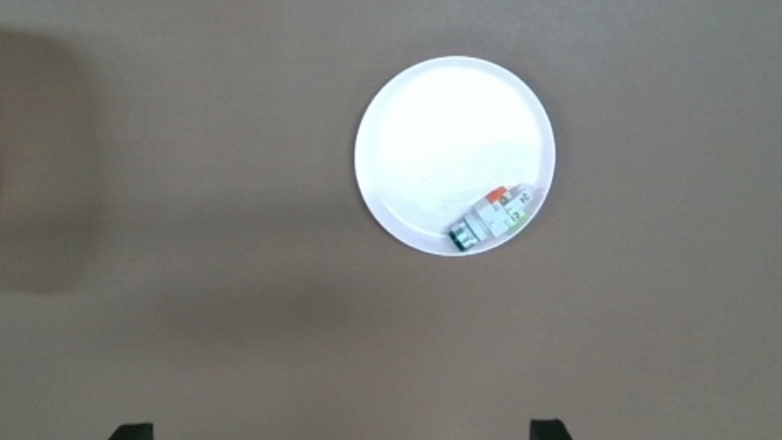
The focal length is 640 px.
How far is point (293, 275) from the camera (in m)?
0.628
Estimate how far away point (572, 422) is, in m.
0.642
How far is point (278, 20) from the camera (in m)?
0.590
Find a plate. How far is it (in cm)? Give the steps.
Location: (455, 130)
Edges: (355, 155), (556, 155)
Span in pixels = 556 - 355 = 201 px
Actual span ≈ 18.6 cm
Depth = focal length * actual span / span in pixels = 640 * 18.6 / 201 = 59.2 cm
